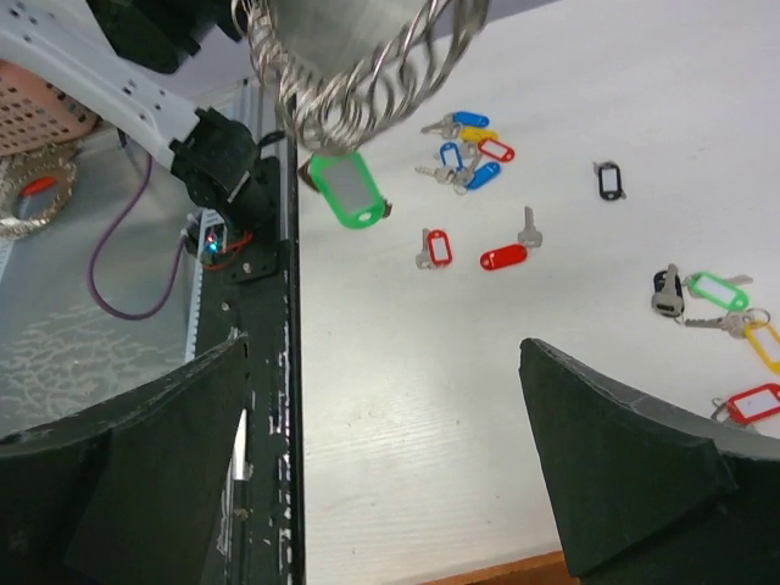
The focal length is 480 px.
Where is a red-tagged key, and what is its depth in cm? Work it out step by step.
Pixel: (513, 255)
Edges: (482, 264), (527, 250)
Span in pixels = sqrt((527 - 482)^2 + (264 - 250)^2) = 47 px
Actual span ≈ 4.8 cm
Distance = focal length * actual span / span in pixels = 480 * 4.8 / 47 = 49.0 cm
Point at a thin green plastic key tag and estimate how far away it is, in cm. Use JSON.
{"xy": [719, 291], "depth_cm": 42.0}
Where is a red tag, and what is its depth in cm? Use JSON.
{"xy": [753, 405], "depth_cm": 37.3}
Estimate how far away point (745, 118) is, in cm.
50.0
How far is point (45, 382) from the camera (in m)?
0.577
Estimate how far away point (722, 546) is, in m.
0.064
